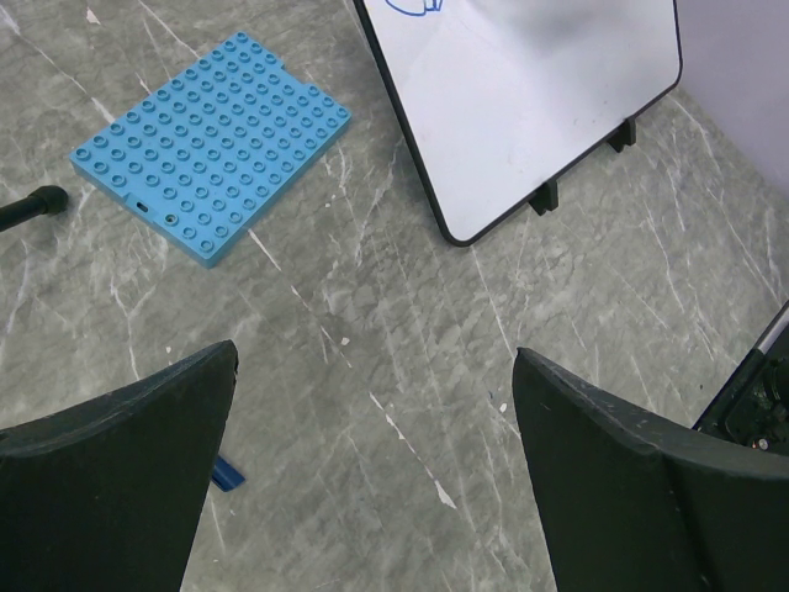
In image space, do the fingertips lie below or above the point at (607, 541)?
Above.
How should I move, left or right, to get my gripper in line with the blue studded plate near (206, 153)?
Left.
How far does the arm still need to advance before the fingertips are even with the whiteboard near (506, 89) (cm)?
About 32.2 cm.
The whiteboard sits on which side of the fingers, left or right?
Right.
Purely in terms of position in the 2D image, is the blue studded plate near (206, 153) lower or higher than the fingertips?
Higher.
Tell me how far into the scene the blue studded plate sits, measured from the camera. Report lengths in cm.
About 37.7 cm.
